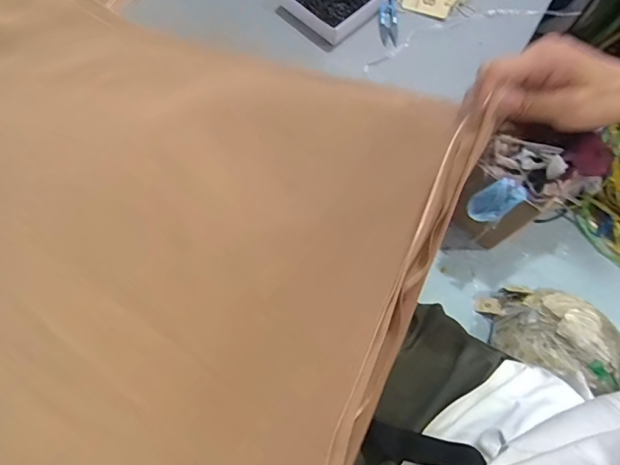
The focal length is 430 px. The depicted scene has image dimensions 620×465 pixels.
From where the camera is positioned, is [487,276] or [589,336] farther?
[487,276]

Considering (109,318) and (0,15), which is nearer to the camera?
(109,318)

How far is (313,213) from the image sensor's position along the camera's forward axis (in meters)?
0.395

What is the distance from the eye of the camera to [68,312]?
342 millimetres

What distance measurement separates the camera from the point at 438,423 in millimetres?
471

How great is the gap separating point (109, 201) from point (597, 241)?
1.312 metres

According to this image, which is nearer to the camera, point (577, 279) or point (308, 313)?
point (308, 313)

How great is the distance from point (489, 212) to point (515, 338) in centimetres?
30.2

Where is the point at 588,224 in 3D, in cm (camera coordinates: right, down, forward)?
(78.6, -2.3, 125.4)

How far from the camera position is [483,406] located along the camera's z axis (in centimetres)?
47.0

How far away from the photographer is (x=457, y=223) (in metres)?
1.239

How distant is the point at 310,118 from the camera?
426 millimetres

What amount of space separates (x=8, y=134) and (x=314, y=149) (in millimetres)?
326

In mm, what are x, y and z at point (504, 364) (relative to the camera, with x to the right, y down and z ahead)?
(228, 156, 523)

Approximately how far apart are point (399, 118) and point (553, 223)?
1045 millimetres

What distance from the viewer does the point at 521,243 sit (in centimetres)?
124.3

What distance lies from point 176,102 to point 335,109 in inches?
6.55

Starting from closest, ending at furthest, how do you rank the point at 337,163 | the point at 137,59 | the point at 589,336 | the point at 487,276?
the point at 337,163 → the point at 137,59 → the point at 589,336 → the point at 487,276

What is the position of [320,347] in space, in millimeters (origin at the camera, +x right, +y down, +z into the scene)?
(8, 98, 373)

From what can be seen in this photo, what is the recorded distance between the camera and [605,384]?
0.960 meters

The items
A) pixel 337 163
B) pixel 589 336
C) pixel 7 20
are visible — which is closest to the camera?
pixel 337 163

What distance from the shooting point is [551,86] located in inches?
13.49

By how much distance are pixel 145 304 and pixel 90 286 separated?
4.8 centimetres
